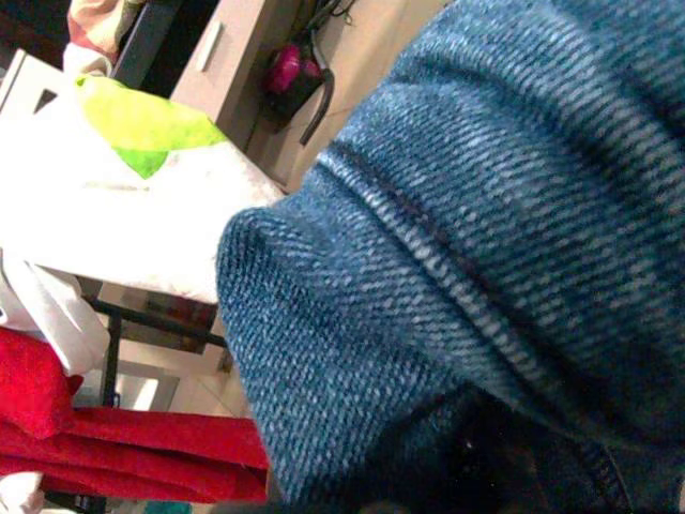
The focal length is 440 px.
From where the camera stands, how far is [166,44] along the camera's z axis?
0.884 ft

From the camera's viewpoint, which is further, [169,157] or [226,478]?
[226,478]

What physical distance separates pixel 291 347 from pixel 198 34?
287 millimetres

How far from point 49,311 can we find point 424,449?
33.2 centimetres

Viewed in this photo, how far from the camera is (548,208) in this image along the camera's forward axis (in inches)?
2.09

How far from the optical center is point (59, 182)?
271mm

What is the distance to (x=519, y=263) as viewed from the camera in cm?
5.4

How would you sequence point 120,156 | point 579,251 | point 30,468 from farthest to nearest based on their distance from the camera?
point 30,468 > point 120,156 > point 579,251

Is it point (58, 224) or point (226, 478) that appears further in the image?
point (226, 478)

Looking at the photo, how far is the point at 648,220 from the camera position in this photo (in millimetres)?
52

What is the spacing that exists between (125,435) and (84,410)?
4.1cm

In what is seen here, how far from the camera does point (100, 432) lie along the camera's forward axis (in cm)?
34.1

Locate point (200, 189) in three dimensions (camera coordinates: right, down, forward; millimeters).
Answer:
(-94, -44, 280)

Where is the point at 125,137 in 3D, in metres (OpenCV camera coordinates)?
(-0.134, -0.073, 0.262)

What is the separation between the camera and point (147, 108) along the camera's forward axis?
0.864 feet

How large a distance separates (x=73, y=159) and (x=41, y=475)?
0.998ft

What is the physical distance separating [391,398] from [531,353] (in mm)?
21

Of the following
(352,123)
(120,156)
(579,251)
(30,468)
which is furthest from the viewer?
(30,468)

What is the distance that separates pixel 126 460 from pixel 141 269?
218mm

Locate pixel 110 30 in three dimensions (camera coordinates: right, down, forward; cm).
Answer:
(-14.7, -14.2, 26.7)

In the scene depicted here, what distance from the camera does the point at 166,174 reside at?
273 mm

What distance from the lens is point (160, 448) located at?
38.8 centimetres
